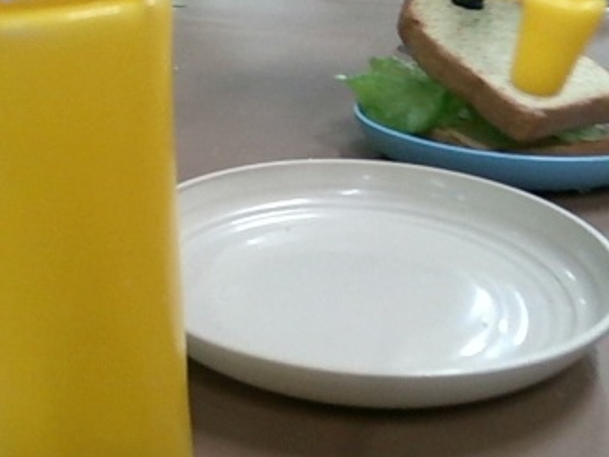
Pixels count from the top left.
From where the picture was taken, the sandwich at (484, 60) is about 447 millimetres away.
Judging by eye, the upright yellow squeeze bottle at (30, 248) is 103 millimetres from the camera.
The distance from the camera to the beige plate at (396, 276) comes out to 317 millimetres.
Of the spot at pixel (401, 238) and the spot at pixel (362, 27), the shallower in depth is the spot at pixel (401, 238).
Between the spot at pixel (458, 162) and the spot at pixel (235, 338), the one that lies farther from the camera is the spot at pixel (458, 162).
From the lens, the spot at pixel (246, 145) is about 499 millimetres away.
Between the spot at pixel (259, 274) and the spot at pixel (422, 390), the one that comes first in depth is the spot at pixel (422, 390).
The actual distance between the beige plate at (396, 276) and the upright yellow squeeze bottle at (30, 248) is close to 229 millimetres.
